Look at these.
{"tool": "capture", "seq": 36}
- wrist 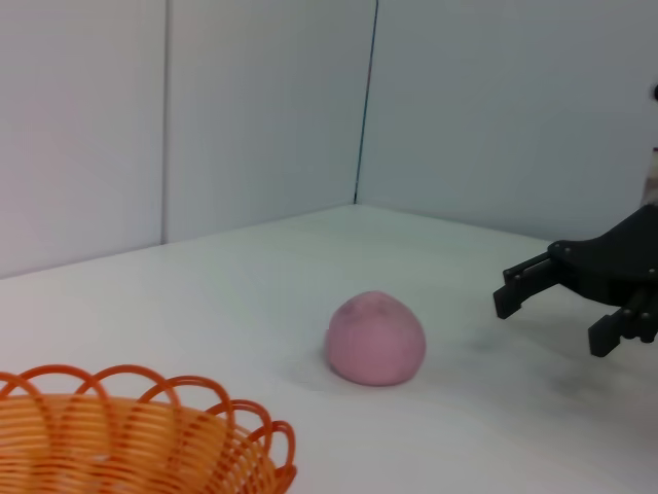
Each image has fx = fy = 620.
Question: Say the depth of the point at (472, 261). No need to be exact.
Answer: 0.66 meters.

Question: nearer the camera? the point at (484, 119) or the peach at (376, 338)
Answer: The peach at (376, 338).

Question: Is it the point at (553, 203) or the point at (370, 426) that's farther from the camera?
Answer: The point at (553, 203).

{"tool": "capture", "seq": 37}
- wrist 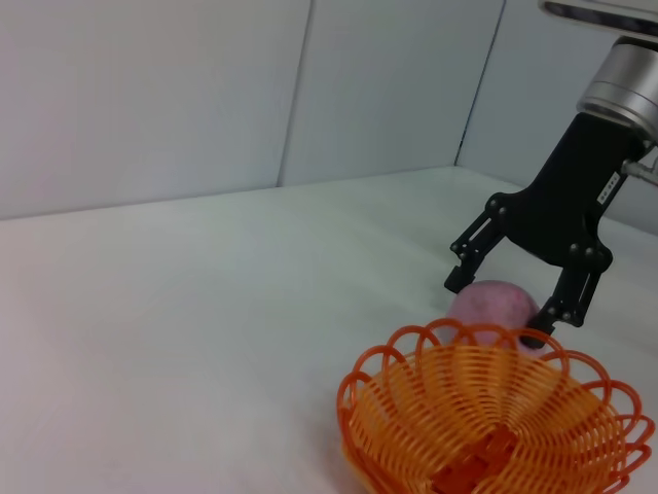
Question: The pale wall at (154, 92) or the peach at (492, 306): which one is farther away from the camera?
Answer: The pale wall.

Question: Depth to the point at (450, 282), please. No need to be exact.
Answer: 0.46 meters.

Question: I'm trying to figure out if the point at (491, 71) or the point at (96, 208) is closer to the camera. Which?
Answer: The point at (96, 208).

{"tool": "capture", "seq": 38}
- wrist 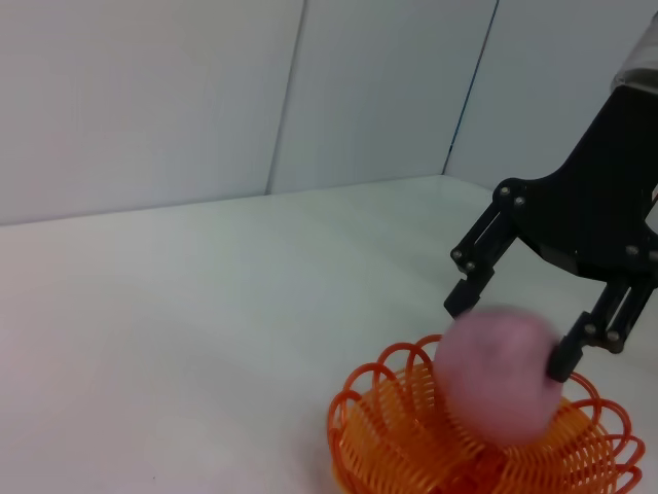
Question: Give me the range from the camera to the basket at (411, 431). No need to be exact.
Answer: 0.31 meters.

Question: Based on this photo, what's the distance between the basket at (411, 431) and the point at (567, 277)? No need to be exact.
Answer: 0.37 meters.

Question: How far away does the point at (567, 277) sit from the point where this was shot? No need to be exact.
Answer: 0.62 meters.

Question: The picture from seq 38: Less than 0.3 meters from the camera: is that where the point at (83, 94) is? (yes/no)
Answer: No.

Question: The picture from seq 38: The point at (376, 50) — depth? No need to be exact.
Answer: 0.65 meters.

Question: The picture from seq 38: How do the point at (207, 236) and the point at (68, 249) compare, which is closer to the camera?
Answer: The point at (68, 249).

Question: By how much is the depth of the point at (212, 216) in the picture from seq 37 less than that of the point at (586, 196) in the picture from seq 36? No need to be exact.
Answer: 0.22 meters.

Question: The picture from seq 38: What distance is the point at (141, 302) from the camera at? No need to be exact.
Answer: 0.39 meters.

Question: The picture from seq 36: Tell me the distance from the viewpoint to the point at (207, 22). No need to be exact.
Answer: 0.59 meters.

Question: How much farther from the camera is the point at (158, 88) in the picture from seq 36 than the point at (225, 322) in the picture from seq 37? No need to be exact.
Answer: 0.18 meters.

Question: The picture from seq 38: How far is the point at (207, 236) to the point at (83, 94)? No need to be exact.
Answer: 0.14 meters.

